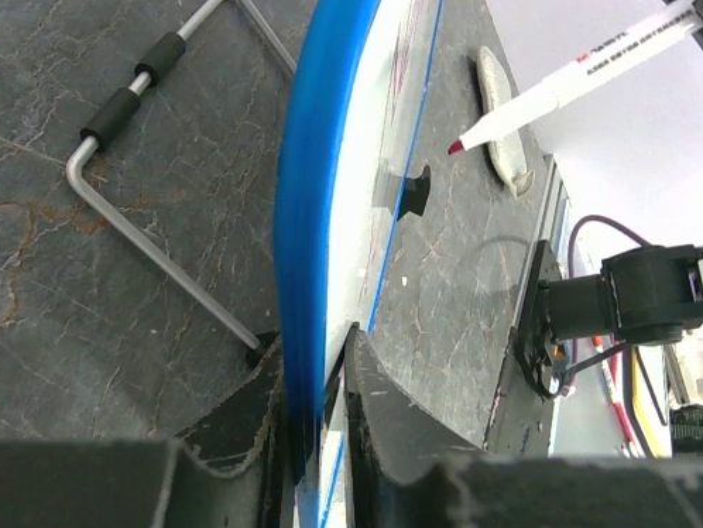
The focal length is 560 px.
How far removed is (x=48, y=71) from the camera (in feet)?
0.609

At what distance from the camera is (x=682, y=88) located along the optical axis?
707mm

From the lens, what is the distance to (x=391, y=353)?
1.105 feet

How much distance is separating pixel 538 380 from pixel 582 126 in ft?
1.343

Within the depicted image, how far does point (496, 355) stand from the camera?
480 mm

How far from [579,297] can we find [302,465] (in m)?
0.498

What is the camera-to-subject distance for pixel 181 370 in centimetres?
20.6

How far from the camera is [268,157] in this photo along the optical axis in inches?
10.84

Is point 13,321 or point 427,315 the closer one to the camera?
point 13,321

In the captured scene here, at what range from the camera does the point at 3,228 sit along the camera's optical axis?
163mm

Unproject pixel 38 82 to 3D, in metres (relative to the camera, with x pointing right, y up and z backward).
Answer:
(-0.105, 0.061, -0.182)

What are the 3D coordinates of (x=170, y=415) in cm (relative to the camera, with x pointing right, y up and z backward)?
(-6.6, -5.5, -19.8)

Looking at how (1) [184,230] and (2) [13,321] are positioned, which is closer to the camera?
(2) [13,321]

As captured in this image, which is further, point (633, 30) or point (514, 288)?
point (514, 288)

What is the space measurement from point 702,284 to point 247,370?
0.431 metres

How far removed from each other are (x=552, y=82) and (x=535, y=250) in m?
0.506

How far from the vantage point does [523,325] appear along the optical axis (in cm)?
53.8

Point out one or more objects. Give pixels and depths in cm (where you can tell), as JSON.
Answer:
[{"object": "wire stand", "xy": [136, 81]}, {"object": "marker", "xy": [573, 71], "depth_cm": 16.3}]
